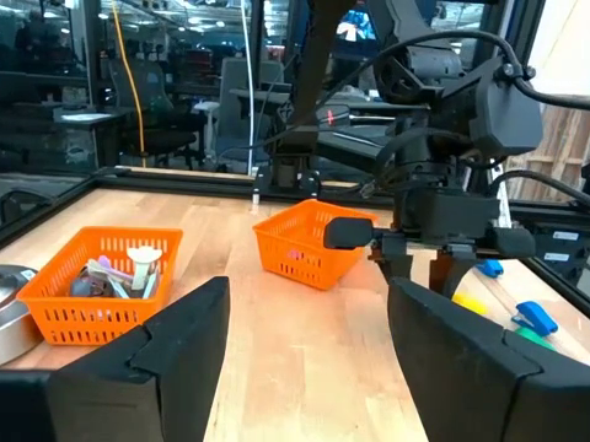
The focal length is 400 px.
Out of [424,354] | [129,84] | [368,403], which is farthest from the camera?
[129,84]

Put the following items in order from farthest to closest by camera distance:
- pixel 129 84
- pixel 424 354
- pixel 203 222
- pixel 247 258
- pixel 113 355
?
pixel 129 84 > pixel 203 222 > pixel 247 258 > pixel 424 354 > pixel 113 355

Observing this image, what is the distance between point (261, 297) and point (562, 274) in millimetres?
692

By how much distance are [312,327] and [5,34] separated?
3.527 m

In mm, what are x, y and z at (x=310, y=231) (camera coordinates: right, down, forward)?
(22, 16, 609)

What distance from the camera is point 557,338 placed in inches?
17.01

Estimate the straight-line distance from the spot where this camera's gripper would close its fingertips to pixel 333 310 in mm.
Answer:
340

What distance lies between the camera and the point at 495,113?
31.2 cm

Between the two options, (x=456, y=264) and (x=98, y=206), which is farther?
(x=98, y=206)

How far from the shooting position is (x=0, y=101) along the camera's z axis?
244.4 centimetres

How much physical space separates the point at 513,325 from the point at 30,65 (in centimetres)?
354.9

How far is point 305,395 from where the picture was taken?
0.317 metres

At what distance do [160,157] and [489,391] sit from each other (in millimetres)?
2844

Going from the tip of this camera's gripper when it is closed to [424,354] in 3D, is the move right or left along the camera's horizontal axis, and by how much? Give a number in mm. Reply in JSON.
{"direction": "right", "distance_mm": 24}

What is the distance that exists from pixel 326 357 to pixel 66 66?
3423 mm

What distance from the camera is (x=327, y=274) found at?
1.512 feet

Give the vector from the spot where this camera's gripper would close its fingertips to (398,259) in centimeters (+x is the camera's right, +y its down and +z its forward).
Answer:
(9.1, 1.5, 26.0)

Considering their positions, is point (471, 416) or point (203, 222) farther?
point (203, 222)

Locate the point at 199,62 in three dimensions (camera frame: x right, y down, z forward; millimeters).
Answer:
(-765, -1272, 3143)

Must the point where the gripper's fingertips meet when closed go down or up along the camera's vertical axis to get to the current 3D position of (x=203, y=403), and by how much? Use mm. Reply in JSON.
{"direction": "down", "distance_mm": 18}

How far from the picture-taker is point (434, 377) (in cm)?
8.3

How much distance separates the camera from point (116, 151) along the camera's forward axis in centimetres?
222.1

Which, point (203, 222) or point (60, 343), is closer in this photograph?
point (60, 343)

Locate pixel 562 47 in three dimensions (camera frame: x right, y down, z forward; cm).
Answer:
(183.2, -119.5, 284.0)

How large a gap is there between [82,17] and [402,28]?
3.350m

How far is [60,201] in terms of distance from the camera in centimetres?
63.5

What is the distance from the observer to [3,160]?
2.510 m
